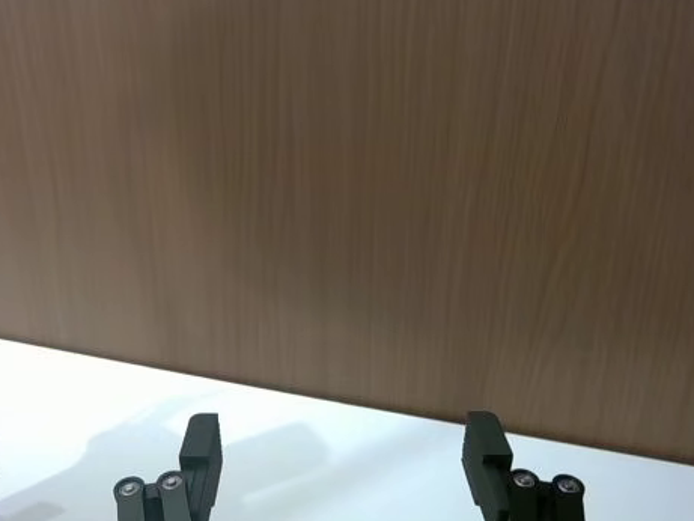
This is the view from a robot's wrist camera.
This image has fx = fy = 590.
1. Give an estimate of the distance between the spot at (425, 194) and the spot at (393, 435).
A: 17.4cm
B: 10.3cm
A
2. Give me the depth of the spot at (425, 194).
A: 59.2cm
B: 128.6cm
C: 87.3cm
D: 40.2cm
D
3. How much distance separates the camera from the spot at (654, 333)?
A: 75.0cm
B: 39.2cm
C: 143.5cm
B
